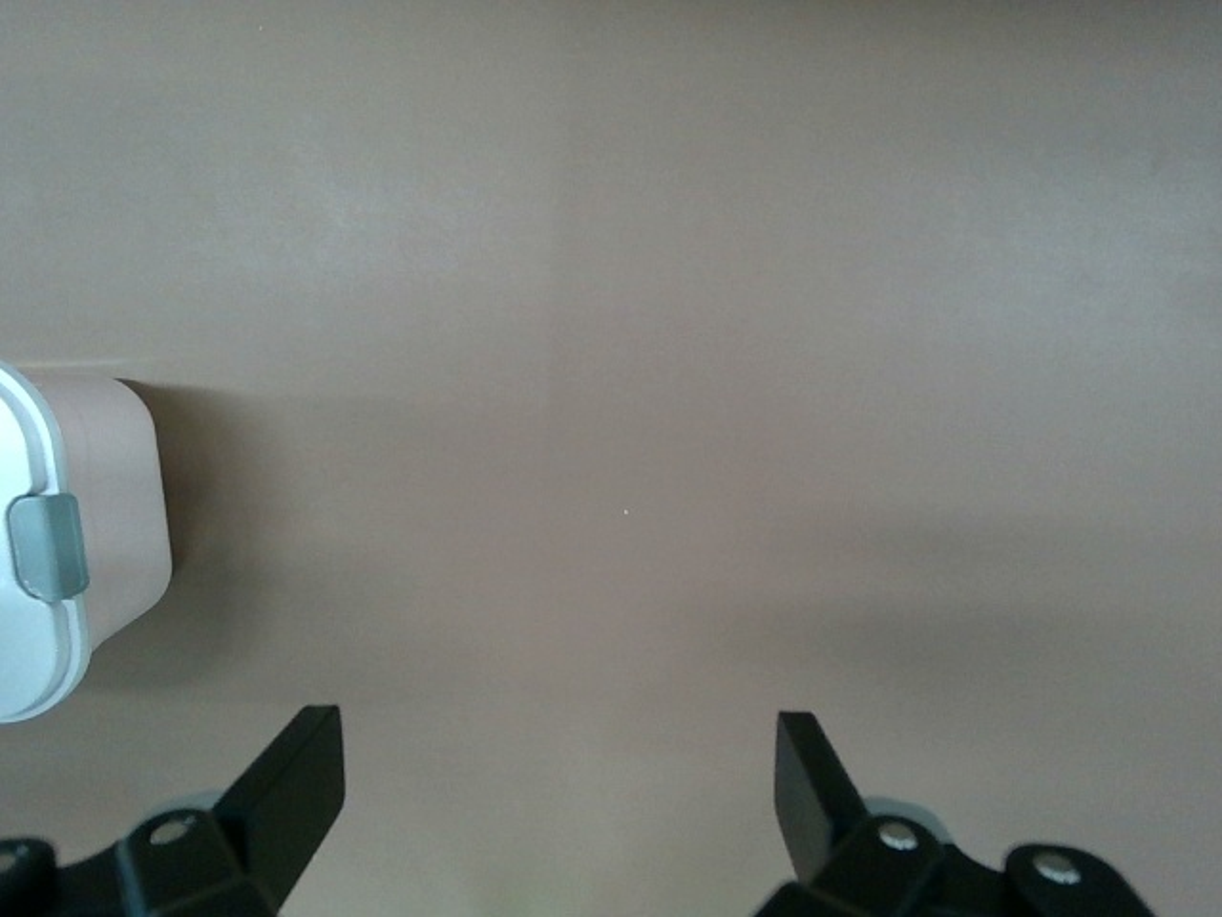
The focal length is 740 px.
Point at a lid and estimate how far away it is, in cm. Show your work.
Location: (44, 574)
Edges: (44, 402), (44, 709)
Span in pixels = 709 − 402 = 307 px
Actual span ≈ 19.6 cm
Depth = focal length × actual span ÷ span in pixels = 740 × 19.6 ÷ 307 = 47.2 cm
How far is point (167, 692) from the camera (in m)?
0.62
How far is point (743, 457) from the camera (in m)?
0.58
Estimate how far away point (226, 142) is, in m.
0.55
